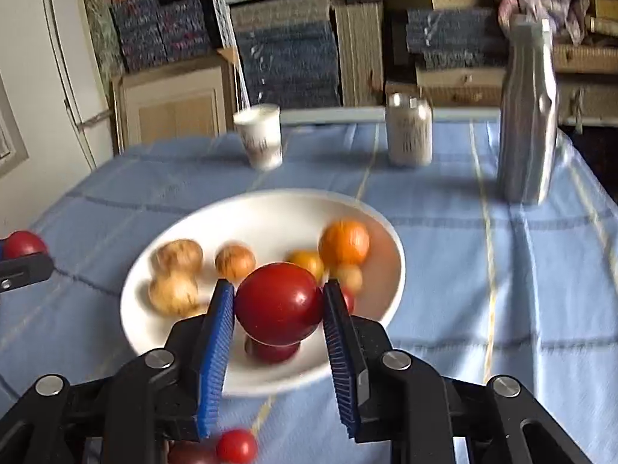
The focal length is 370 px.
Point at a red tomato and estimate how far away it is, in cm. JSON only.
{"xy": [278, 303], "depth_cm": 11.8}
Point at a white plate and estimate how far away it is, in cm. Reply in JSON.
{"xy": [272, 222], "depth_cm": 41.6}
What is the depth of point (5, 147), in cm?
122.5
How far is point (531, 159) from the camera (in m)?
0.34
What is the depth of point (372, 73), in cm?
131.7
